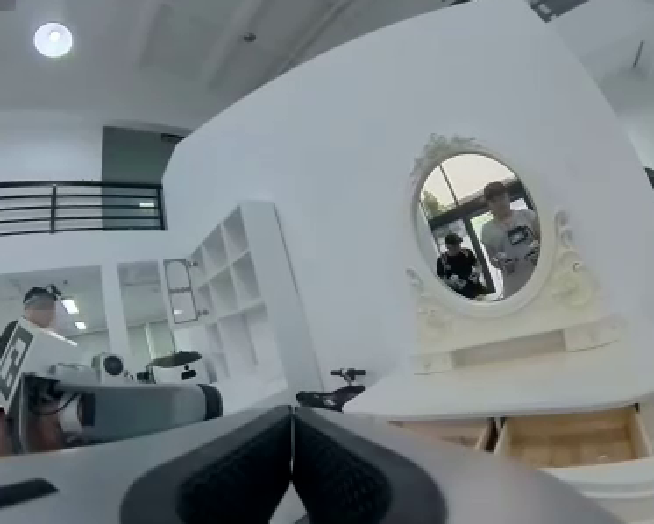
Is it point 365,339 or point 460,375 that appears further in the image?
point 365,339

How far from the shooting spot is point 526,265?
0.833m

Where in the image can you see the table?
(567, 374)

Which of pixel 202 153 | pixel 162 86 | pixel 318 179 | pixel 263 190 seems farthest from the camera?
pixel 162 86

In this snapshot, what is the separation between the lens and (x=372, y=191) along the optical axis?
124.2cm

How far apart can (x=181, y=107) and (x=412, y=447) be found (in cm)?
520.7

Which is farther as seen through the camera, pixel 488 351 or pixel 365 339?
pixel 365 339

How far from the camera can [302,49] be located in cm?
402.4

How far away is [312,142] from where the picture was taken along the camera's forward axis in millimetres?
1469

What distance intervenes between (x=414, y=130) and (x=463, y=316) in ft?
2.588

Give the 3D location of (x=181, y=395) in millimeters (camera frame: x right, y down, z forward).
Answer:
(-75, 70, 116)

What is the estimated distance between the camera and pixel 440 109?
3.202 feet

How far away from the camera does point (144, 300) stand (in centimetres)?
315.0

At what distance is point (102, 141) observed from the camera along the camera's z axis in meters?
3.188

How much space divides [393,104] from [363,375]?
1.307 m

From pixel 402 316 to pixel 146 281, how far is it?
11.719 feet

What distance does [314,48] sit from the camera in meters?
3.883

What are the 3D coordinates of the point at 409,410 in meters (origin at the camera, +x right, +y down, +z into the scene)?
(0.250, 0.431, 0.697)
